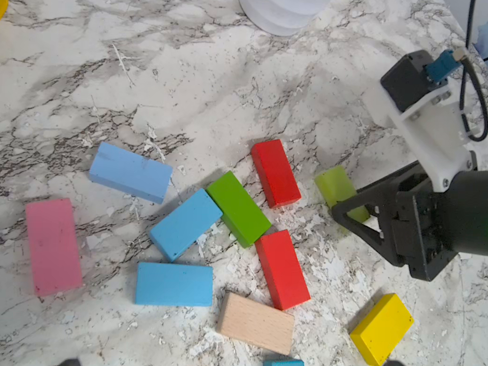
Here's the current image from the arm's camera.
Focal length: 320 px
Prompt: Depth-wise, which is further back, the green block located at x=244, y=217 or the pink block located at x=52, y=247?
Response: The green block is farther.

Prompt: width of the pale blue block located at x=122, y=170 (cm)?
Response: It's about 3.1 centimetres across.

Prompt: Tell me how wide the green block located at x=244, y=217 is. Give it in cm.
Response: I'd put it at 3.1 centimetres.

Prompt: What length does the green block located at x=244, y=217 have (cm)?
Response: I'd say 5.9 centimetres.

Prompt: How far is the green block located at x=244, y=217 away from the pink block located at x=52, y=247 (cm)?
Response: That's roughly 14.8 centimetres.

